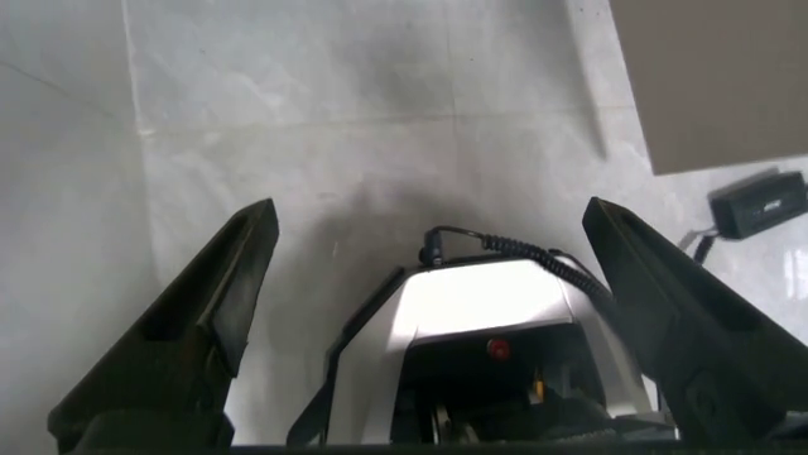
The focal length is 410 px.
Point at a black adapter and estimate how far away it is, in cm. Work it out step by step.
Pixel: (764, 202)
Endpoints: (752, 182), (768, 228)
Apparent span = sqrt((768 - 752)**2 + (228 - 182)**2) = 49 px
Real span ~ 10.4 cm
Depth = focal length * real span / apparent span = 410 * 10.4 / 49 = 87.0 cm
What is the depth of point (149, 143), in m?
0.706
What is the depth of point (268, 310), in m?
0.759
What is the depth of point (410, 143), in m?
0.795
